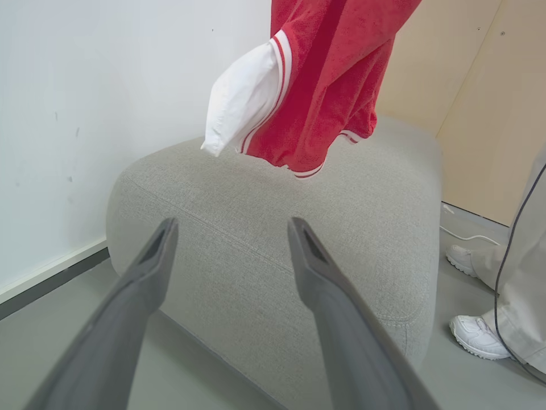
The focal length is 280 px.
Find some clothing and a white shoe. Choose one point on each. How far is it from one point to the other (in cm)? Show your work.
Clothing: pixel (294, 94), depth ≈ 30.0 cm
White shoe: pixel (476, 337), depth ≈ 64.8 cm
Difference in the image plane ≈ 68.6 cm
Depth difference = 64.8 - 30.0 = 34.8 cm
Distance = sqrt(difference in the image plane^2 + depth difference^2) = sqrt(68.6^2 + 34.8^2) = 76.9 cm
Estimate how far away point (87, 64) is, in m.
0.488
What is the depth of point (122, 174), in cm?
49.3
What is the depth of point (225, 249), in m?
0.390
